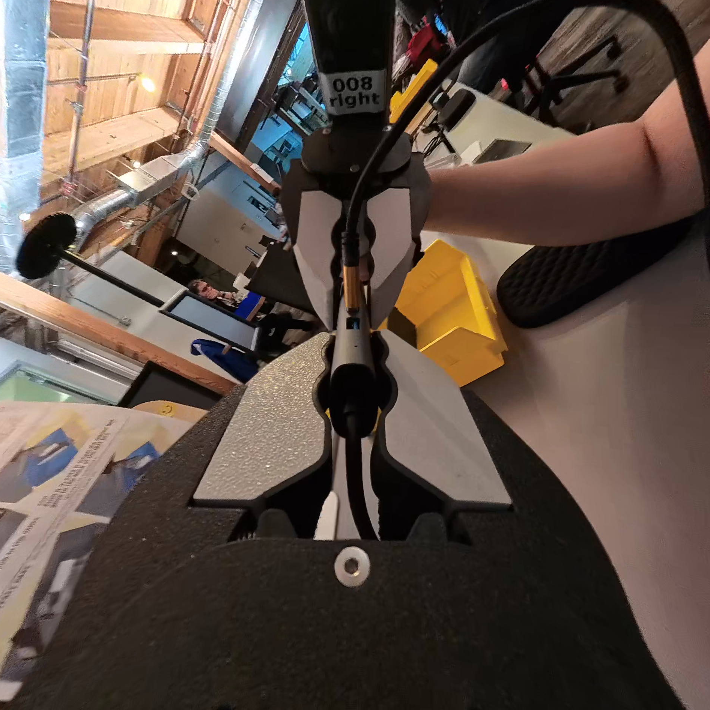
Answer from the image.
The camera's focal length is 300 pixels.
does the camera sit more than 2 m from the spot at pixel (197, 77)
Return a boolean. true
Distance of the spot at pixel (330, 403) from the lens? about 0.10 m
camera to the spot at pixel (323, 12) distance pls about 0.14 m
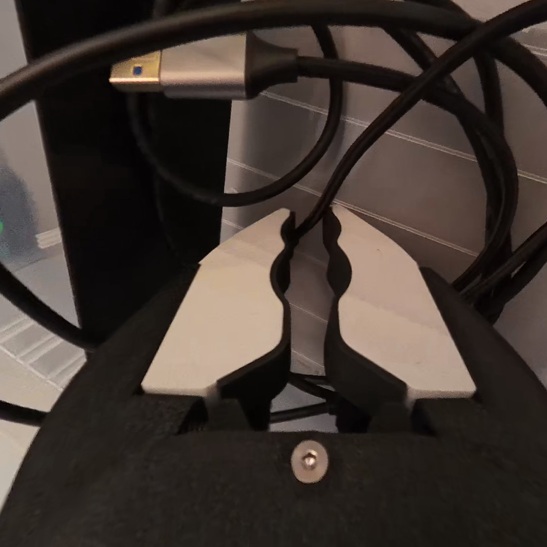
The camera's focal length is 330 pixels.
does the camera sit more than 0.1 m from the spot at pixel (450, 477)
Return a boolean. false
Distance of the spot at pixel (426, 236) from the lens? about 0.13 m
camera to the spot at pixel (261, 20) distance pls about 0.06 m
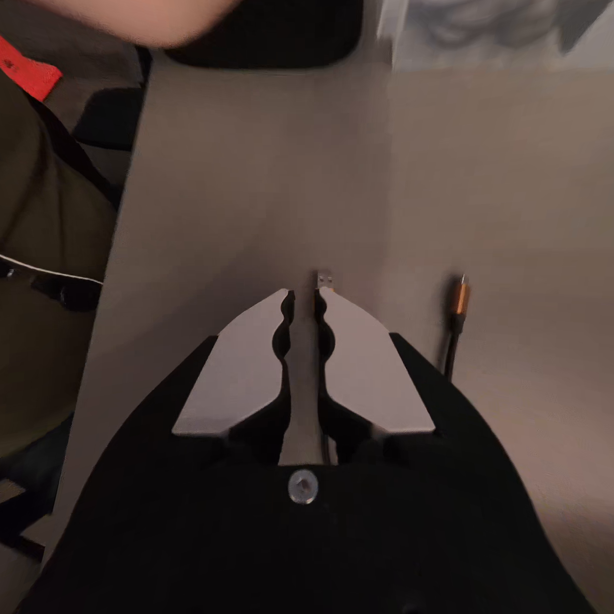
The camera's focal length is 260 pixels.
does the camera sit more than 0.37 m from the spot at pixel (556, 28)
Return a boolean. false
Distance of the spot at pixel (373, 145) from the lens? about 0.21 m
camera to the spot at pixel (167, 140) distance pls about 0.22 m
